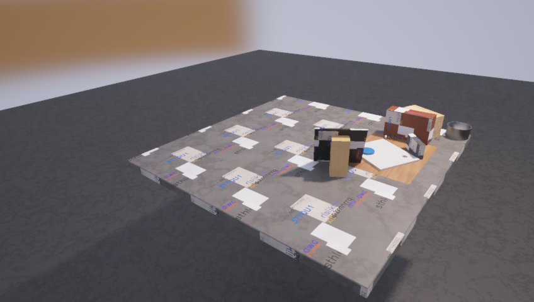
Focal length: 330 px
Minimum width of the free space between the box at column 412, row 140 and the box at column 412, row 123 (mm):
48
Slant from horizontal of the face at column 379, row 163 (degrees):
1
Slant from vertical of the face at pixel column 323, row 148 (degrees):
25
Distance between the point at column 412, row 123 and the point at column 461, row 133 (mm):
202
